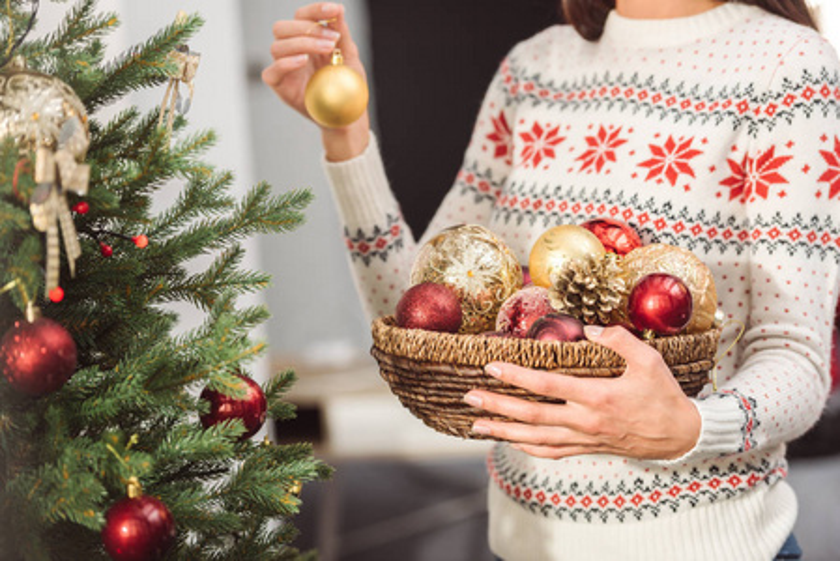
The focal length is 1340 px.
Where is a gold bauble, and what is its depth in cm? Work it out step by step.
Pixel: (470, 272)
Opposite edges: (434, 236), (502, 302)
Span in the image = √((502 - 434)² + (302 - 236)²) = 95 px
Actual span ≈ 8.9 cm
Depth = focal length × actual span / span in the image = 1340 × 8.9 / 95 = 125.5 cm
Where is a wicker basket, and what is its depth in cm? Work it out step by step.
Pixel: (464, 361)
Opposite edges: (382, 373), (711, 358)
Span in the image = √((711 - 382)² + (373 - 358)²) = 329 px
Actual span ≈ 28.5 cm
Depth = focal length × actual span / span in the image = 1340 × 28.5 / 329 = 116.1 cm
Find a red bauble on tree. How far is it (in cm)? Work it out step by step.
Pixel: (236, 408)
Opposite edges: (201, 417), (266, 406)
Span in the image = √((266 - 201)² + (417 - 406)²) = 66 px
Actual span ≈ 5.7 cm
Depth = focal length × actual span / span in the image = 1340 × 5.7 / 66 = 115.7 cm
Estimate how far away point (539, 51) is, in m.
1.537
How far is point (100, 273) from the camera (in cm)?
112.2
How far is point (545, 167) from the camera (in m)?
1.439
